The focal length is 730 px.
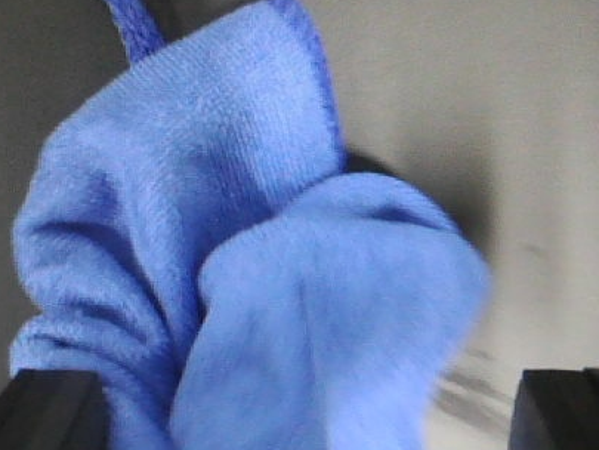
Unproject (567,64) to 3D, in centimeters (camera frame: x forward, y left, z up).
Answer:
(16.9, -6.2, 3.7)

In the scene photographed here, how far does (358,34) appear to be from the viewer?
6.51 inches

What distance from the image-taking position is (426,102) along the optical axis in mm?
169

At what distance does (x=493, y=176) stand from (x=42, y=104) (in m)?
0.104

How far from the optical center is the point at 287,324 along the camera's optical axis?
0.137 meters

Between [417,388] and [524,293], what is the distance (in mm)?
46

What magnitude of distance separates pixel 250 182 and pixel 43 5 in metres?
0.059

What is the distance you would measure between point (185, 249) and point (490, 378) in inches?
3.37

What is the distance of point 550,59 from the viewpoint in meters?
0.168

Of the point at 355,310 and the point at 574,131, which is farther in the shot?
the point at 574,131

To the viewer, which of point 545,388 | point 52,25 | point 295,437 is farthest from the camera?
point 52,25

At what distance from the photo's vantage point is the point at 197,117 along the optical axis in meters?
0.149

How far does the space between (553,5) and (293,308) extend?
92 millimetres

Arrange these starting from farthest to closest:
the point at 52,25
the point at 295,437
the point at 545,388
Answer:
1. the point at 52,25
2. the point at 295,437
3. the point at 545,388

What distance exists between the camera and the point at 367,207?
6.02 inches

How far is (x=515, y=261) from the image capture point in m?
0.176

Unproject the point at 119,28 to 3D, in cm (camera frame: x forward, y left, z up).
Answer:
(16.2, 3.9, 4.3)

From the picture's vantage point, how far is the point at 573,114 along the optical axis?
171 millimetres

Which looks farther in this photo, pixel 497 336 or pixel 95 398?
pixel 497 336

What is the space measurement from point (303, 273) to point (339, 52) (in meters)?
0.055

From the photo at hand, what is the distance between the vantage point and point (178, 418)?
128mm

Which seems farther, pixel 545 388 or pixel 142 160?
pixel 142 160

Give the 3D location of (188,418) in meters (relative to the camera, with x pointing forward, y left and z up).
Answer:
(0.127, 0.019, -0.033)
